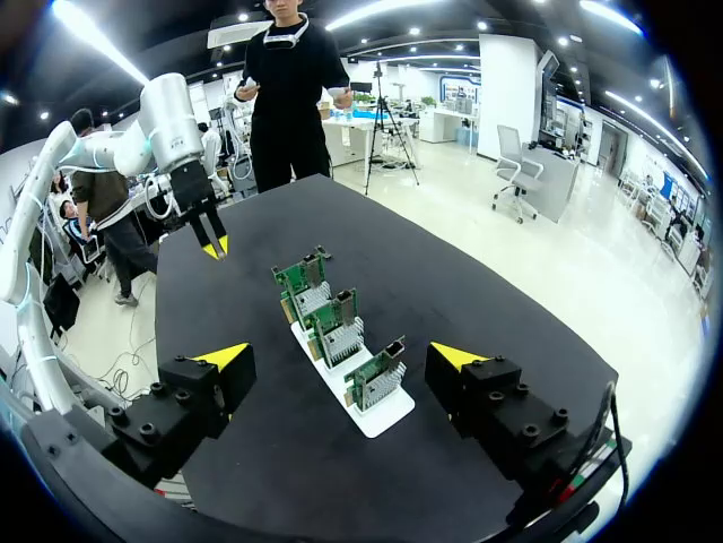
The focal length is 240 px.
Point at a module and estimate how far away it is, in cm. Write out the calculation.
Position in the image: (334, 325)
Edge pixels: (310, 348), (358, 316)
Size in the image = sqrt((358 - 310)**2 + (348 - 316)**2) = 58 px
Real size ~ 6.6 cm
Depth = focal length * real size / size in the image = 240 * 6.6 / 58 = 27.3 cm
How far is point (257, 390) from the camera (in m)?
0.30
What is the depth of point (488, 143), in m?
3.30
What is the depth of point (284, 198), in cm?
75.7
